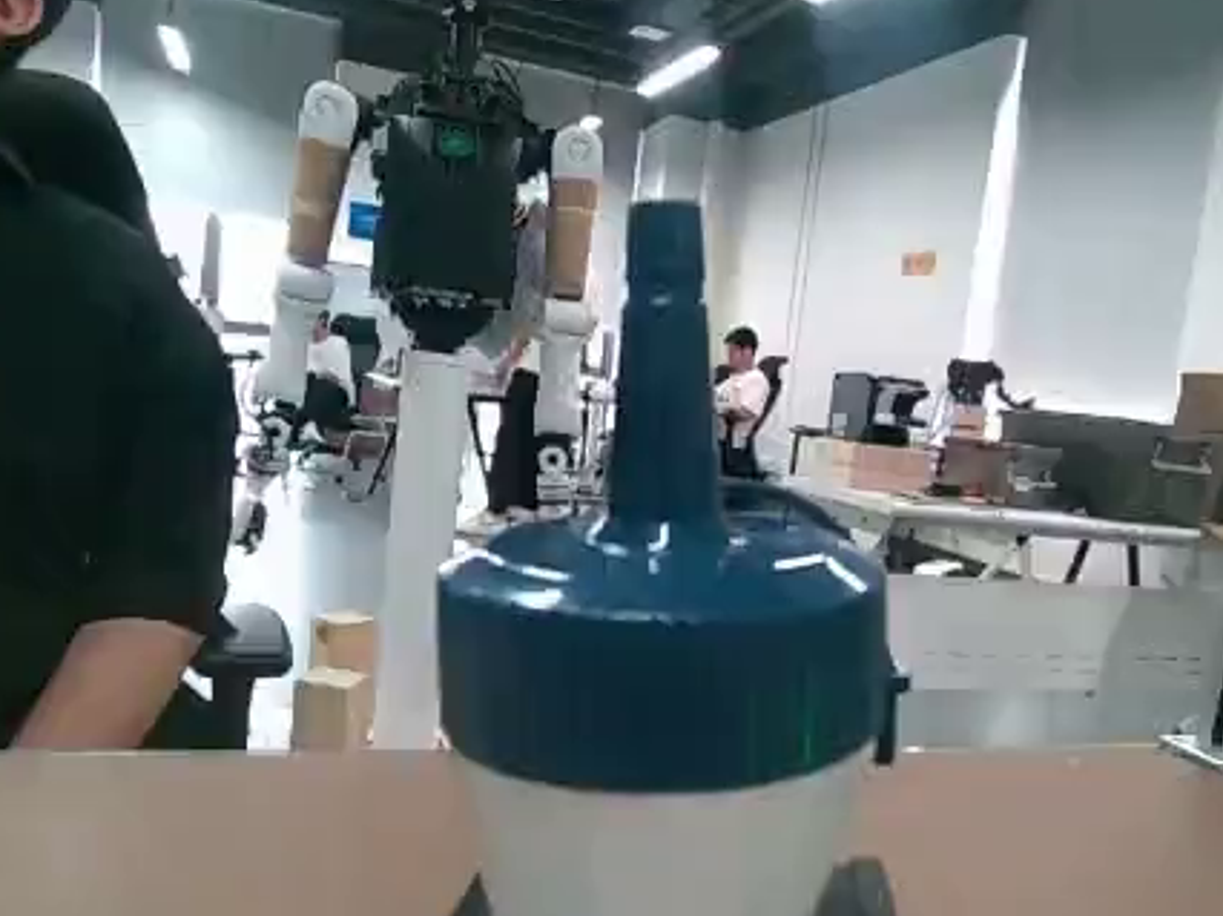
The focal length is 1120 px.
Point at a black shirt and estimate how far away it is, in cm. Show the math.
Pixel: (30, 406)
Edges: (28, 176), (28, 707)
Size in the image = 707 - 176 = 531 px
Real size: about 38.8 cm
Distance from the camera = focal length * real size / size in the image = 1120 * 38.8 / 531 = 81.8 cm
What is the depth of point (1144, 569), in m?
4.089
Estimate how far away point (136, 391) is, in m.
0.837
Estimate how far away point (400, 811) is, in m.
0.444
